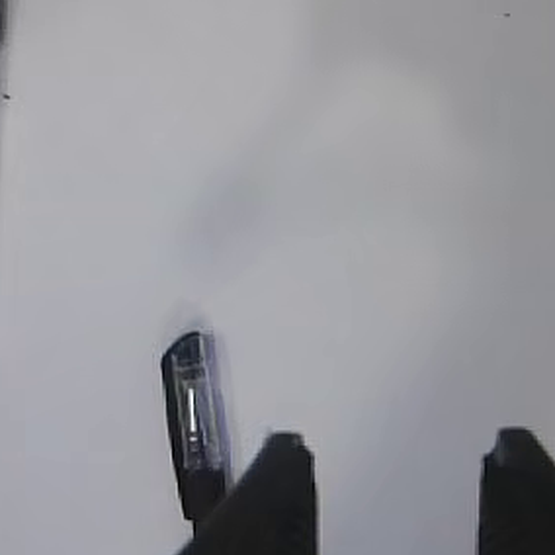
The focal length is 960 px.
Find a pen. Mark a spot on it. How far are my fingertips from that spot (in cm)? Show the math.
Where the fingertips would meet: pixel (395, 458), depth ≈ 12.1 cm
Pen: pixel (198, 450), depth ≈ 26.6 cm
Forward = object depth - fingertip depth = 26.6 - 12.1 = 14.5 cm
Right of the fingertips ≈ -5.6 cm
Down from the fingertips ≈ 2.8 cm
Straight-line distance = √(forward² + right² + down²) = √(14.5² + (-5.6)² + 2.8²) = 15.8 cm
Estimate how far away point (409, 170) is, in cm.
26.8
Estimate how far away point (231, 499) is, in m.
0.096
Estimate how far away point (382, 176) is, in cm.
26.9
